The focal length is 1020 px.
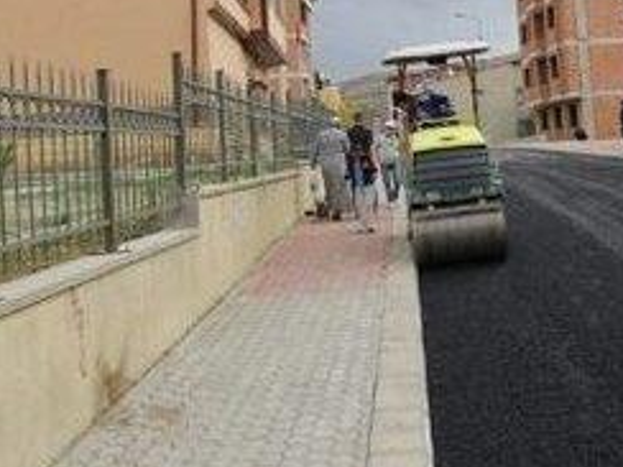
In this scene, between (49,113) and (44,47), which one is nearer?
(49,113)

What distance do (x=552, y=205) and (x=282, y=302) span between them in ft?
28.7

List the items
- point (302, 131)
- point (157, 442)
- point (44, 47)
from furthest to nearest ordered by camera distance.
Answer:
point (44, 47)
point (302, 131)
point (157, 442)

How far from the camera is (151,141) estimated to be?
836cm

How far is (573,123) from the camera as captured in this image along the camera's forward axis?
2102 inches

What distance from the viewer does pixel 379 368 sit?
6.91 metres

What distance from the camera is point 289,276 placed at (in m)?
11.5

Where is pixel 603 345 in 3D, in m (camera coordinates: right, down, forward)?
(1.98, 0.76, 6.84)

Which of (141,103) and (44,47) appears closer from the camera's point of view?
(141,103)

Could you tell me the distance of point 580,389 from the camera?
5886mm

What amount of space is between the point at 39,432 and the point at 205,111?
5.47 meters

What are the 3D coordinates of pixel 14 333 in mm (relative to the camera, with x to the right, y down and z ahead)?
(-1339, 436, 4963)

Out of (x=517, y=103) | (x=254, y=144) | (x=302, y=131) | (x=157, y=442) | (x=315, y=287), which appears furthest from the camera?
(x=517, y=103)

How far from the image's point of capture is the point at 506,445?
509 cm

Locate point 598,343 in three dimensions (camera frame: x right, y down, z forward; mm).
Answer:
(1972, 756, 6929)

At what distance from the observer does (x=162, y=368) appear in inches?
289

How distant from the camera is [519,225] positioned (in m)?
14.6

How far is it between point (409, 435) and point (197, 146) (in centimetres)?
514

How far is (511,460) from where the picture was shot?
4.86m

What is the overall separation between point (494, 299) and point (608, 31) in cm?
4575

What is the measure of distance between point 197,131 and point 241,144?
2651 millimetres

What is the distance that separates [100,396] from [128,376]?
22.3 inches

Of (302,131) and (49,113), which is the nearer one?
(49,113)
